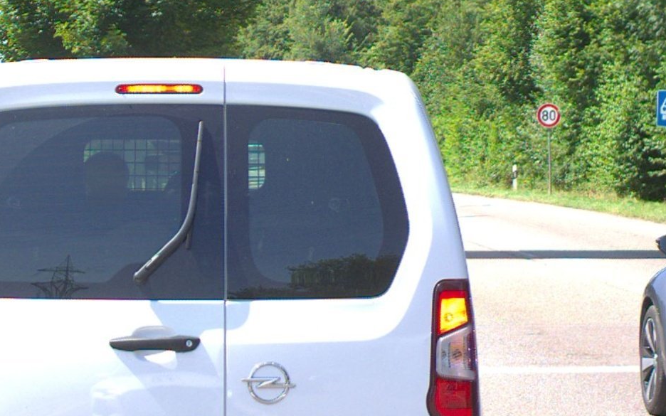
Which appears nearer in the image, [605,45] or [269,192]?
[269,192]

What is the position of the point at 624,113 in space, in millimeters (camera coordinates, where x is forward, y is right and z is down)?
(69654, 8291, -2668)

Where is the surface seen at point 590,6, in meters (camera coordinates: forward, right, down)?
(71.48, 7.52, -5.84)

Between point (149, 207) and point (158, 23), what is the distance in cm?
4056

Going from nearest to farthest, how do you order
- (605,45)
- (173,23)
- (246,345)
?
(246,345)
(173,23)
(605,45)

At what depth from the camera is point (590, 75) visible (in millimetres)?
71957

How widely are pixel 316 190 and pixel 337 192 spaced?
1.62 meters

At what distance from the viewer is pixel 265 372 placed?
6.57 m

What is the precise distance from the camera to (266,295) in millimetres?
6626

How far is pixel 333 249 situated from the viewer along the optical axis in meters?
8.21

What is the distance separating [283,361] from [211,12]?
4392 cm

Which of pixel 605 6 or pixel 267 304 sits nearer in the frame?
pixel 267 304

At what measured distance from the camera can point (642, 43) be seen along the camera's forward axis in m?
63.4

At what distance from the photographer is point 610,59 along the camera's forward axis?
70.7m

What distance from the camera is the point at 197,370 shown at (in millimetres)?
6580

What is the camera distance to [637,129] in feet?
218

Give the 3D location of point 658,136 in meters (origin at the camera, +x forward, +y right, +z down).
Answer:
(66.13, 8.78, -1.92)

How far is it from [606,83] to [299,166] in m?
63.3

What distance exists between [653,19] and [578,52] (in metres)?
12.5

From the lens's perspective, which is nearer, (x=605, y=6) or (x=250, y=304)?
(x=250, y=304)

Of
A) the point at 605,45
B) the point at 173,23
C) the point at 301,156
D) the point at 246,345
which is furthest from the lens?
the point at 605,45

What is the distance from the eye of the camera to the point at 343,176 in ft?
22.2

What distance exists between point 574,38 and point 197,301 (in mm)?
66089
